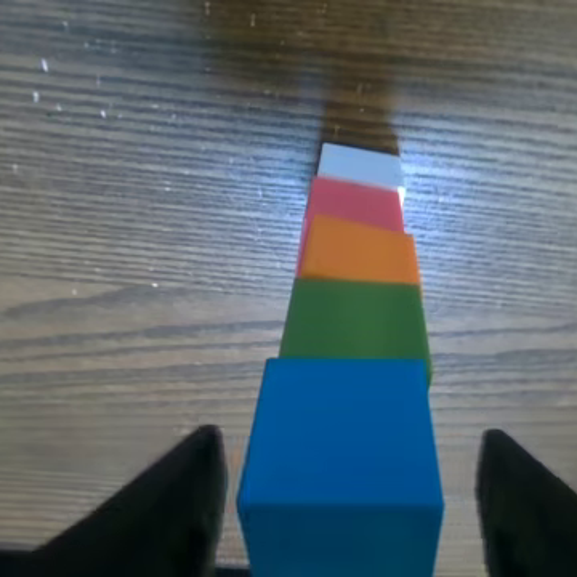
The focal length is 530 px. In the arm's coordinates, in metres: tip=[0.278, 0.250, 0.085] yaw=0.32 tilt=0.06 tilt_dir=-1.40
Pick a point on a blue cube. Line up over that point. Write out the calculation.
Blue cube: pixel (369, 470)
Spot straight below the gripper: (359, 228)
Gap right in the picture ~ 0.003 m
Gap up in the picture ~ 0.022 m (measured in the arm's xy plane; from this camera angle, the point appears below the landing spot)
Picture right, in the arm's axes = (cos(yaw), sin(yaw)) = (cos(0.32), sin(0.32)) = (0.949, 0.315)
Picture up, in the arm's axes = (-sin(yaw), cos(yaw)) = (-0.315, 0.949)
Move = gap right * picture right + gap up * picture up = 0.003 * (0.949, 0.315) + 0.022 * (-0.315, 0.949) = (-0.004, 0.022) m
Target = tip + move = (0.278, 0.250) + (-0.004, 0.022) = (0.274, 0.272) m
Length of the move = sqrt((-0.004)**2 + 0.022**2) = 0.022 m
Lined up to begin with (within 0.02 m)? 0.022 >= 0.02, so no
